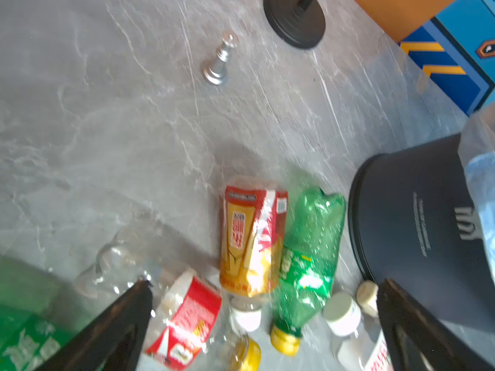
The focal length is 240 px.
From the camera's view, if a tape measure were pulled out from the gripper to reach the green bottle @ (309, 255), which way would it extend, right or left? right
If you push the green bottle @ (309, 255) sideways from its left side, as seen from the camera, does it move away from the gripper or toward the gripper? away from the gripper
